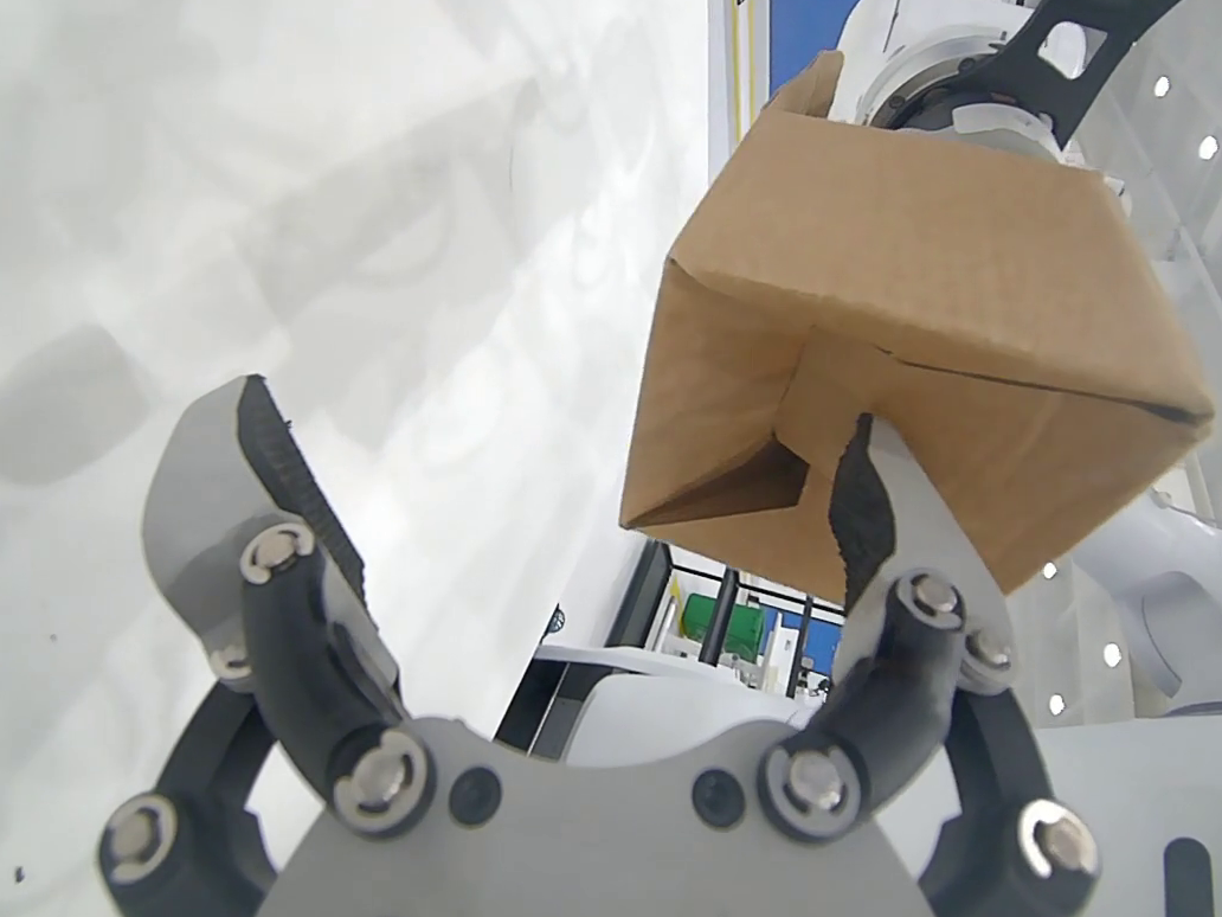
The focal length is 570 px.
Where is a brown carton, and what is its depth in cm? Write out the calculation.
Location: (976, 297)
Edges: (668, 260), (1148, 483)
Size in the image = √((1148 − 668)² + (483 − 260)²) = 529 px
Real size ≈ 7.8 cm
Depth = focal length × real size ÷ size in the image = 570 × 7.8 ÷ 529 = 8.4 cm
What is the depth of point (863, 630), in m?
0.079
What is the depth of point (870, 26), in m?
0.257
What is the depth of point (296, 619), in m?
0.070
